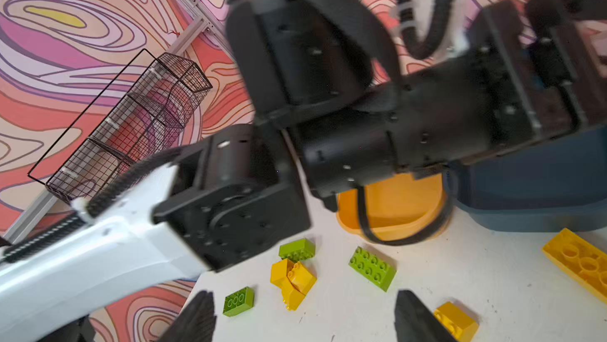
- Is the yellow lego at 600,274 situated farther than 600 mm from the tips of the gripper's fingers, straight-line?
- No
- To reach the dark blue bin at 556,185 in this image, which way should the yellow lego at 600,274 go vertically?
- Up
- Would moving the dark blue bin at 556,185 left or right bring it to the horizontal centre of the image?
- Left
